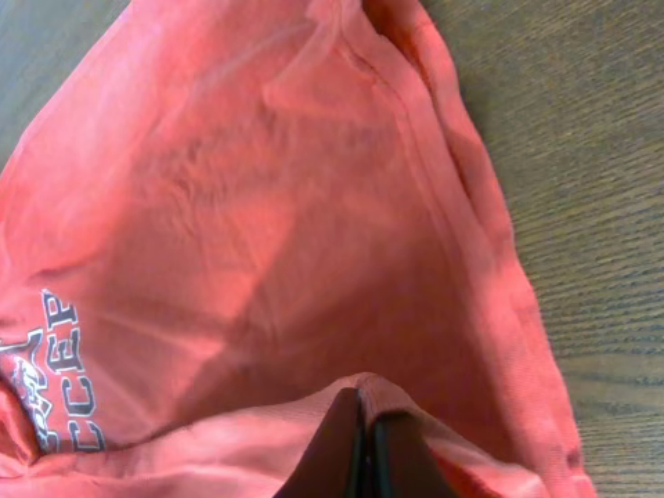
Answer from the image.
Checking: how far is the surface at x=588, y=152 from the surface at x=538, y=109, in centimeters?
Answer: ~2.4 cm
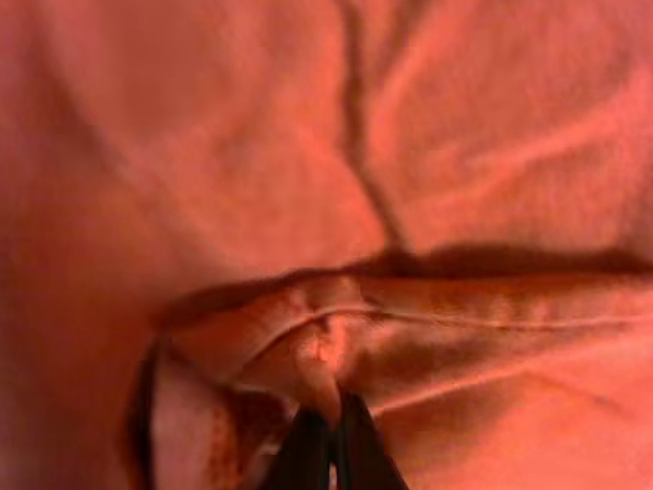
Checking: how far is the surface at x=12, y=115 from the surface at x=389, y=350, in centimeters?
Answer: ~7.6 cm
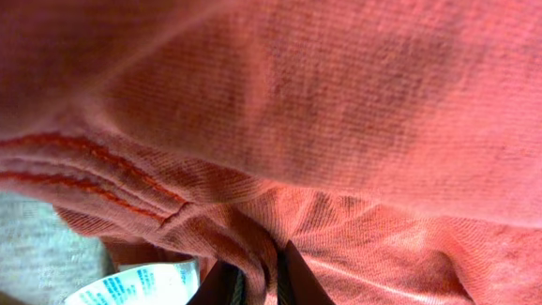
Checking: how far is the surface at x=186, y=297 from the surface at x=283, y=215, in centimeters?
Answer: ~4.7 cm
